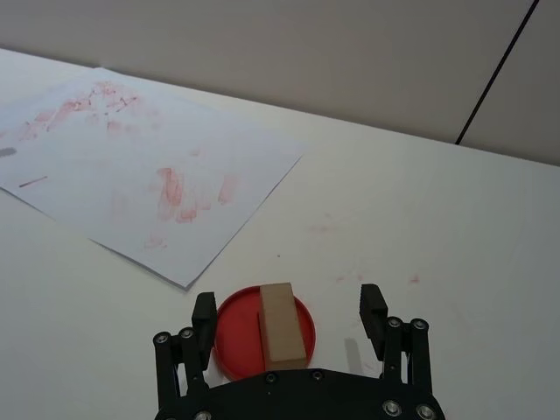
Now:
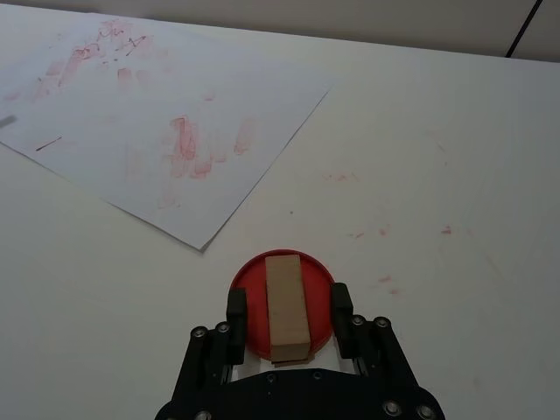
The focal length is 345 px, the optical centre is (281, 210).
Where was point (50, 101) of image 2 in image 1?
[37, 144]
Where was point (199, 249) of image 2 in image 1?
[185, 287]
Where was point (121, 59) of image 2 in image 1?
[111, 114]
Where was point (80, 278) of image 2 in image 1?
[56, 315]
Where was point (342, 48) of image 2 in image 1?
[313, 122]
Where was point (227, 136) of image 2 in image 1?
[211, 187]
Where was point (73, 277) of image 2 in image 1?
[49, 314]
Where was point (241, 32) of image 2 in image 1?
[225, 102]
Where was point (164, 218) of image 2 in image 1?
[149, 257]
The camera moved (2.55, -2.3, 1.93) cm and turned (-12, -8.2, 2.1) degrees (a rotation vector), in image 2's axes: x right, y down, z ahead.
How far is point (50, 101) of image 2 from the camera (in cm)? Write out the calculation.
Match in image 1: (37, 144)
Lens distortion: small
With the camera's turn undone = (37, 144) rotated by (12, 8.2, -2.1) degrees = (90, 82)
Disparity in x = 90 - 50 = 40 px
Pixels from centre = 90 - 281 = -191 px
Depth = (focal length · move right - pixels from centre · move ahead) / disparity = (345 · 2.55 - (-191) · 1.93) / 40 = (879.75 - (-368.63)) / 40 = 1248.38 / 40 = 31.2 cm
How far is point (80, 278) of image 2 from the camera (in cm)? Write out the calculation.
Match in image 1: (56, 315)
Lens distortion: small
With the camera's turn undone = (56, 315) rotated by (12, 8.2, -2.1) degrees = (130, 241)
Disparity in x = 130 - 80 = 50 px
Pixels from centre = 130 - 281 = -151 px
Depth = (focal length · move right - pixels from centre · move ahead) / disparity = (345 · 2.55 - (-151) · 1.93) / 50 = (879.75 - (-291.43)) / 50 = 1171.18 / 50 = 23.4 cm
